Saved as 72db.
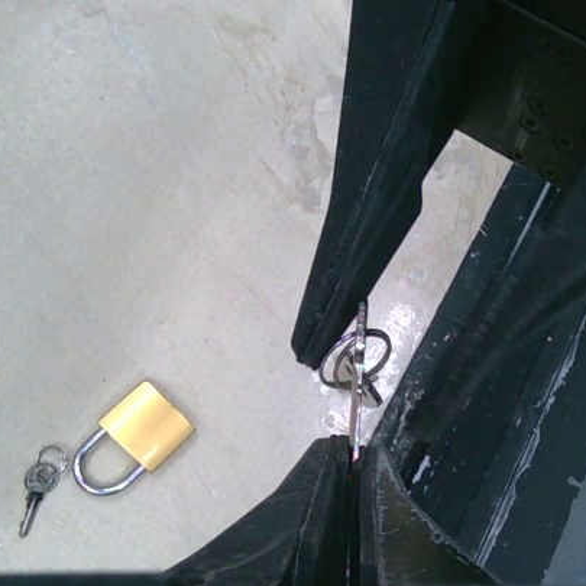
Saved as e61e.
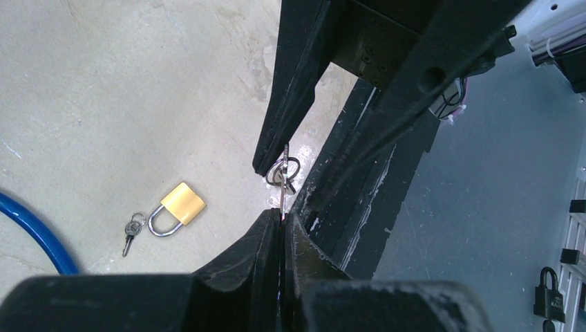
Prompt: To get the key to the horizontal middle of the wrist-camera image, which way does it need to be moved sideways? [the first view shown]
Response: right

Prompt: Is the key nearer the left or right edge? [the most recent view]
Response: left

